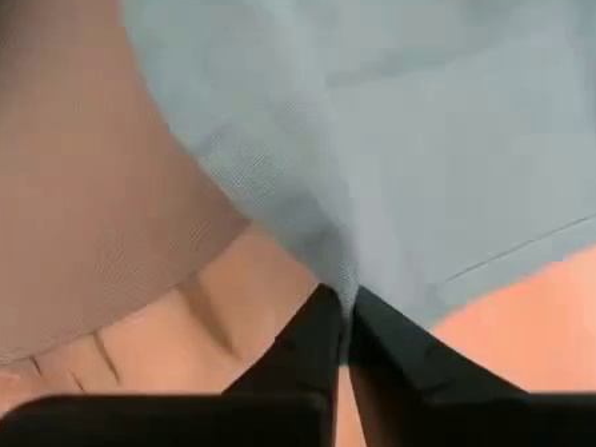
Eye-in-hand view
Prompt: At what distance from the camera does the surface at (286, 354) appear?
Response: It's roughly 6.7 cm from the lens.

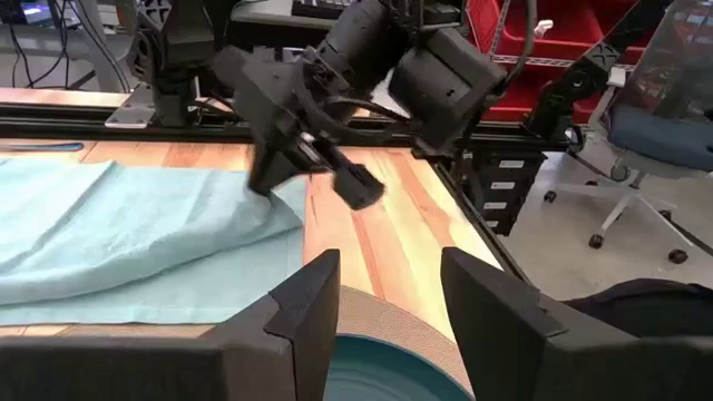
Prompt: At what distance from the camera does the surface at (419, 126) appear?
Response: It's roughly 26.5 cm from the lens.

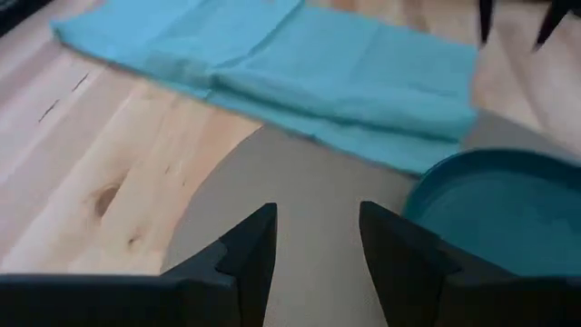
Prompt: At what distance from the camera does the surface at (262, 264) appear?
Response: It's roughly 7.9 cm from the lens.

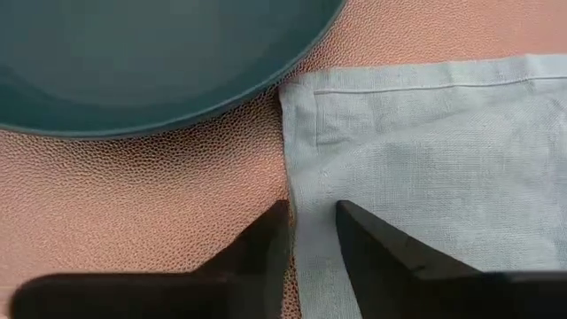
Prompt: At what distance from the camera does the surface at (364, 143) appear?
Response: It's roughly 12.1 cm from the lens.

